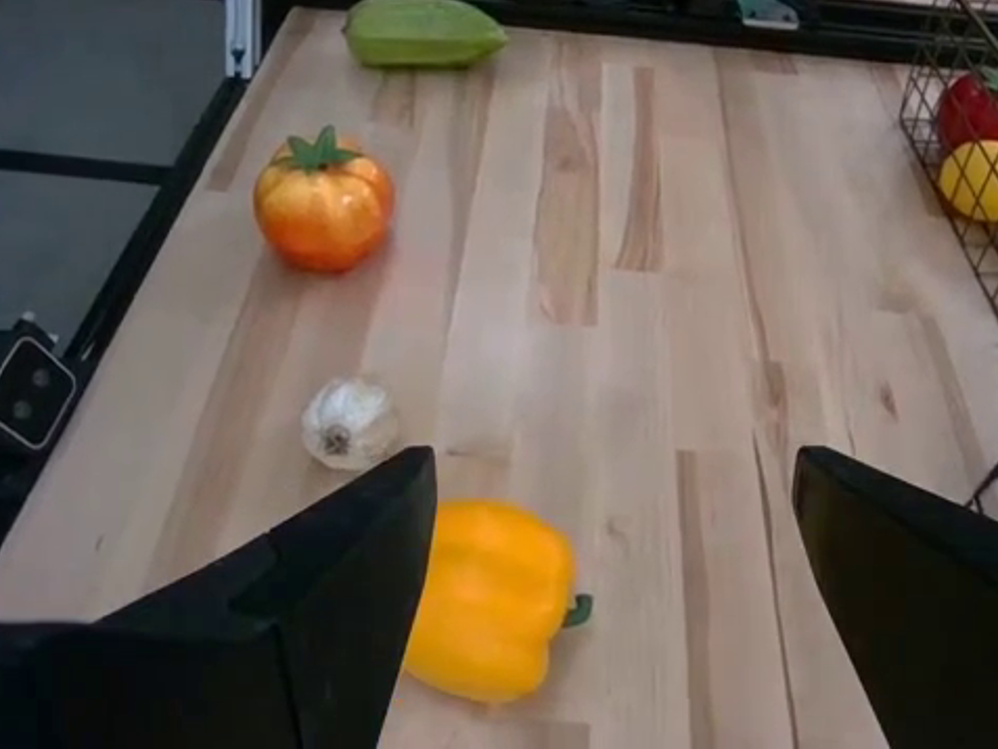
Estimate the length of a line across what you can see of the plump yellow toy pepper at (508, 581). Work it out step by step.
Real span ≈ 7.2 cm
Edges: (482, 702), (525, 510)
Span in pixels = √((525 - 482)² + (702 - 510)²) = 197 px
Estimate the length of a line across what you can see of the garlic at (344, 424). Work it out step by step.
Real span ≈ 4.3 cm
Edges: (302, 424), (396, 424)
Span in pixels = 396 - 302 = 94 px
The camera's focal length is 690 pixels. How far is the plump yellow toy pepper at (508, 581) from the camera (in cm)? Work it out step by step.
Depth = focal length · real span / span in pixels = 690 · 7.2 / 197 = 25.2 cm
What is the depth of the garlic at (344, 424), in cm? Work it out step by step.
Depth = focal length · real span / span in pixels = 690 · 4.3 / 94 = 31.6 cm
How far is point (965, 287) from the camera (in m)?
0.46
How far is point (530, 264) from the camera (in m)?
0.44
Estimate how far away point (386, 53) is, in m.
0.53
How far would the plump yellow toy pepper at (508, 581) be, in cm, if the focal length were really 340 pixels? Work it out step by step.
Depth = focal length · real span / span in pixels = 340 · 7.2 / 197 = 12.4 cm
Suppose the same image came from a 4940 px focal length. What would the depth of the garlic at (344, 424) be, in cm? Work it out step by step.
Depth = focal length · real span / span in pixels = 4940 · 4.3 / 94 = 226.0 cm
